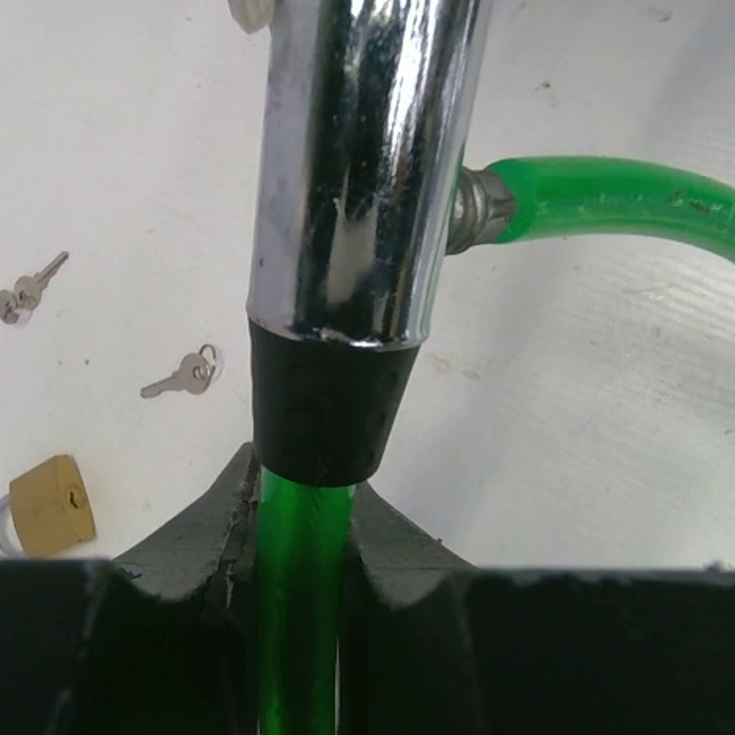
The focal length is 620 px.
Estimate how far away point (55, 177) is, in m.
0.355
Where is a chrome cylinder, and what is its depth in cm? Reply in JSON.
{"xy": [372, 77], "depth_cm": 5.8}
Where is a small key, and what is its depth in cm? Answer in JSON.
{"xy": [30, 287], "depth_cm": 35.5}
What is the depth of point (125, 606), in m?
0.041
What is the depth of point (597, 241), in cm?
22.5
